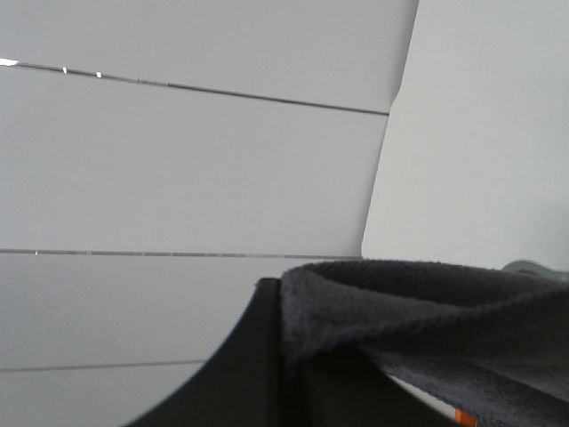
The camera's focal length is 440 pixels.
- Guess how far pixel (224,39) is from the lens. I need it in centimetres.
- 97.1cm
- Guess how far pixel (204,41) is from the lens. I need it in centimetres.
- 96.3cm
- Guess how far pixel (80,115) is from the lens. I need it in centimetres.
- 93.7cm
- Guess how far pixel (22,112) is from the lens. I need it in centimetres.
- 90.3cm
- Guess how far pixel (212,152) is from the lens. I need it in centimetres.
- 104.1cm
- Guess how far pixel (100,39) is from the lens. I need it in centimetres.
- 90.9cm
